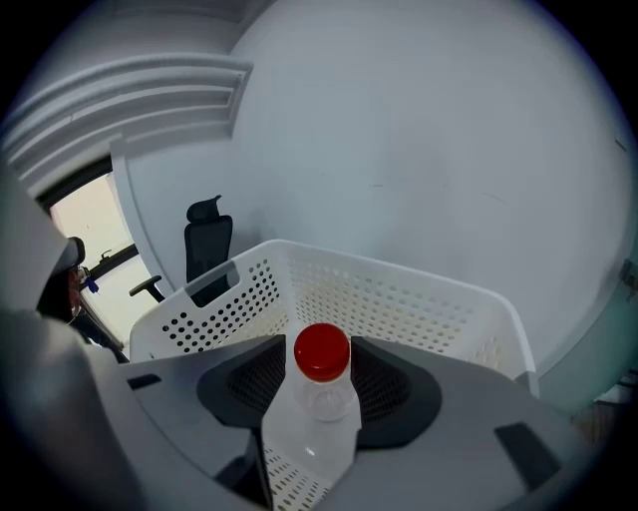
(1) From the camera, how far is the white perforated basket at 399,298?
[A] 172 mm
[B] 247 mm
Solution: A
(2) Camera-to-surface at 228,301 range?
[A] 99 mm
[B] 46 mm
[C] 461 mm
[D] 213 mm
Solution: D
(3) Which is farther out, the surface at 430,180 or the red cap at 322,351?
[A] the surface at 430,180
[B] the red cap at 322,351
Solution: A
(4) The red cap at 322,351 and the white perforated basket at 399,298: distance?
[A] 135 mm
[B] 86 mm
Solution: A
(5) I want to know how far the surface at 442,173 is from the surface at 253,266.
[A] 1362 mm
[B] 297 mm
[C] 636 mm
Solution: C
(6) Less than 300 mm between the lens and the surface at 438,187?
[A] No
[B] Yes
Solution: A
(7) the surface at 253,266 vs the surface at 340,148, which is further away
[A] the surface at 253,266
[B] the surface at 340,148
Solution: B
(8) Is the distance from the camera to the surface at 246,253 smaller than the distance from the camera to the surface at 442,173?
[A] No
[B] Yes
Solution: B
